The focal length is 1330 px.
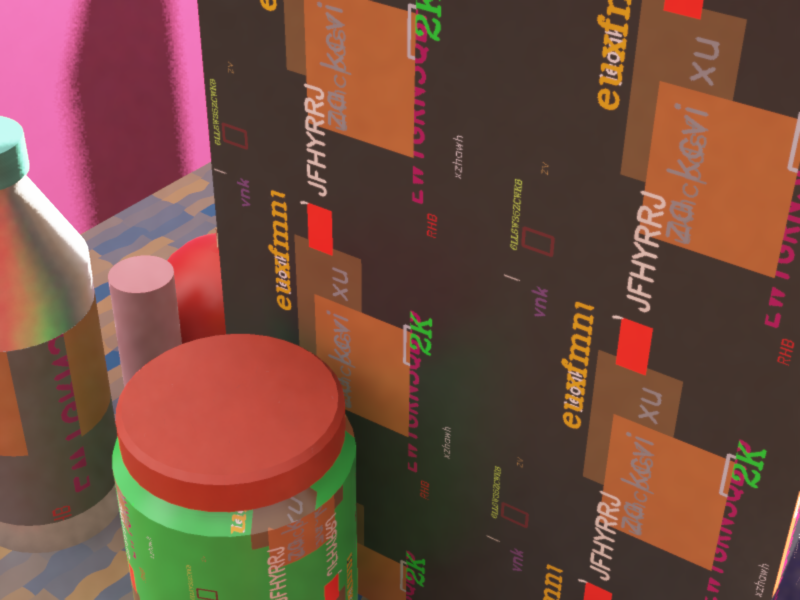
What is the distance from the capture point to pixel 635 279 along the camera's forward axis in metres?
0.350

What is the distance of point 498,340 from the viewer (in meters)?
0.389

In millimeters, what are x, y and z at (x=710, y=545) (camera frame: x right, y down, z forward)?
(90, 71, 384)

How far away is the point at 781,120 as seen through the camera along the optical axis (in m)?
0.304

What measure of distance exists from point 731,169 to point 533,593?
0.180 metres

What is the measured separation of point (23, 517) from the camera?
0.501 m

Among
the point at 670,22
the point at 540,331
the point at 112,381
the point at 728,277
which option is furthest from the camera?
the point at 112,381

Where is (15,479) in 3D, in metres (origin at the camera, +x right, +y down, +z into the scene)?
(-0.142, 0.066, 0.489)

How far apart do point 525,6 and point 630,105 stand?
0.117ft

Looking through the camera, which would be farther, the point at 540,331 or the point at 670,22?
the point at 540,331

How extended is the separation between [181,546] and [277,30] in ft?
0.504

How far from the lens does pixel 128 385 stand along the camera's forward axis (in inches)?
16.21

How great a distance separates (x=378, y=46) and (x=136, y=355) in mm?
237

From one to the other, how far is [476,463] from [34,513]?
18.2 centimetres

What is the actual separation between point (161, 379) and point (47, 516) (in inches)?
4.74

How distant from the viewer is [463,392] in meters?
0.409

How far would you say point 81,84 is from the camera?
1.119m

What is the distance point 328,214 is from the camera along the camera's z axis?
15.84 inches

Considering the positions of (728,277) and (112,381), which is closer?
(728,277)

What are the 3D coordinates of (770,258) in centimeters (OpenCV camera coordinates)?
(9.1, -1.0, 32.4)

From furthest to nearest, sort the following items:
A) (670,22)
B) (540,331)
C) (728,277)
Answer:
(540,331), (728,277), (670,22)

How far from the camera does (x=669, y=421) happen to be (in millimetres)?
369

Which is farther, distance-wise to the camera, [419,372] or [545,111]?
[419,372]
